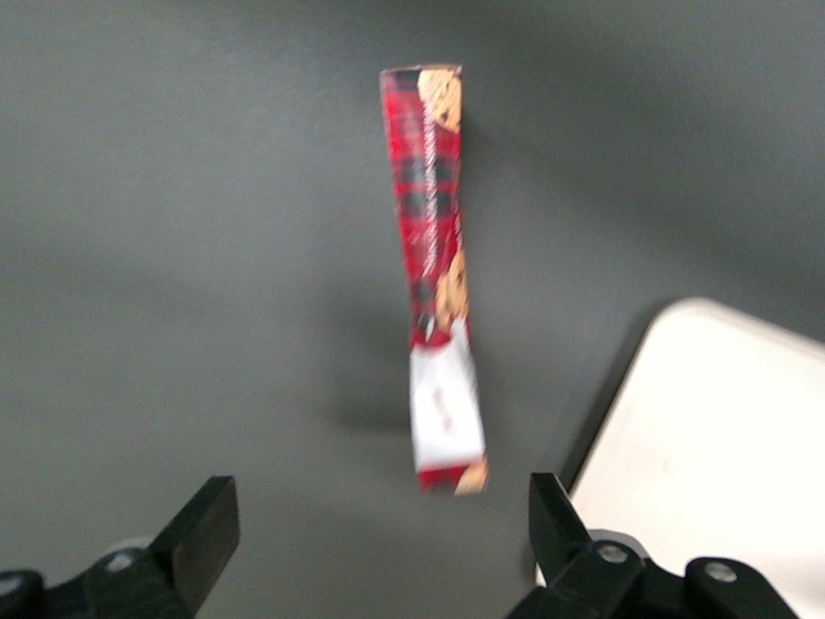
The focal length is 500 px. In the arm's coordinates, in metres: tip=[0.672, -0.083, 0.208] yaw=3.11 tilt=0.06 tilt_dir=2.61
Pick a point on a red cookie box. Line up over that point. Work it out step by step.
Red cookie box: at (436, 297)
Going straight down, the gripper lands at: (381, 333)
Error right in the image ≈ 0.031 m
Error up in the image ≈ 0.040 m
Image right, in the arm's axes = (cos(yaw), sin(yaw)) = (cos(3.11), sin(3.11)) = (-1.000, 0.032)
Image up, in the arm's axes = (-sin(yaw), cos(yaw)) = (-0.032, -1.000)
Move = error right × image right + error up × image up = 0.031 × (-1.000, 0.032) + 0.040 × (-0.032, -1.000) = (-0.032, -0.039) m
New position = tip + move = (0.672, -0.083) + (-0.032, -0.039) = (0.640, -0.122) m
Distance to move = √((-0.032)² + (-0.039)²) = 0.050 m
Lined up already (within 0.02 m)? 0.050 ≥ 0.02, so no
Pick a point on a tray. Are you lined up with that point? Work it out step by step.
Tray: at (722, 439)
Going straight down, the gripper lands at: (381, 333)
Error right in the image ≈ 0.268 m
Error up in the image ≈ -0.093 m
Image right, in the arm's axes = (cos(yaw), sin(yaw)) = (cos(3.11), sin(3.11)) = (-1.000, 0.032)
Image up, in the arm's axes = (-sin(yaw), cos(yaw)) = (-0.032, -1.000)
Move = error right × image right + error up × image up = 0.268 × (-1.000, 0.032) + (-0.093) × (-0.032, -1.000) = (-0.265, 0.102) m
New position = tip + move = (0.672, -0.083) + (-0.265, 0.102) = (0.407, 0.019) m
Distance to move = √((-0.265)² + 0.102²) = 0.284 m
Lined up (within 0.02 m)? 0.284 ≥ 0.02, so no
